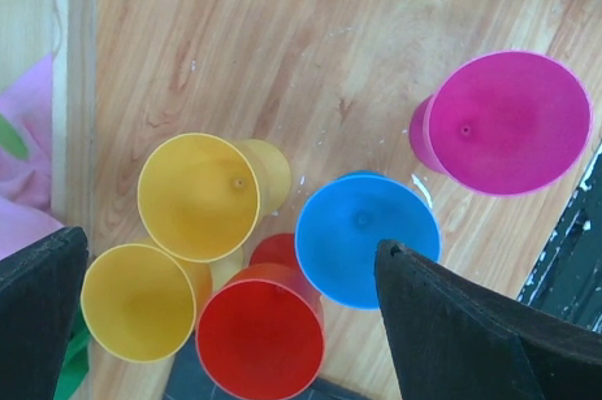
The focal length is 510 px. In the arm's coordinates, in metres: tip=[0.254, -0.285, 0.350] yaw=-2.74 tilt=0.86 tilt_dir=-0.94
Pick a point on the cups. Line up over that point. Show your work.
Cups: at (260, 331)
Going straight down, the gripper lands at: (323, 188)
Offset right in the picture: about -0.037 m
Offset up in the picture: about -0.108 m
Picture right, in the arm's axes = (cos(yaw), sin(yaw)) = (cos(-2.74), sin(-2.74)) = (-0.920, -0.391)
Picture up, in the arm's axes = (-sin(yaw), cos(yaw)) = (0.391, -0.920)
Move = offset right * picture right + offset up * picture up = -0.037 * (-0.920, -0.391) + (-0.108) * (0.391, -0.920) = (-0.008, 0.114) m
New position = tip + move = (0.254, -0.285) + (-0.008, 0.114) = (0.246, -0.171) m
Distance to move = sqrt((-0.008)^2 + 0.114^2) = 0.114 m
Already lined up (within 0.02 m)? 0.114 >= 0.02, so no
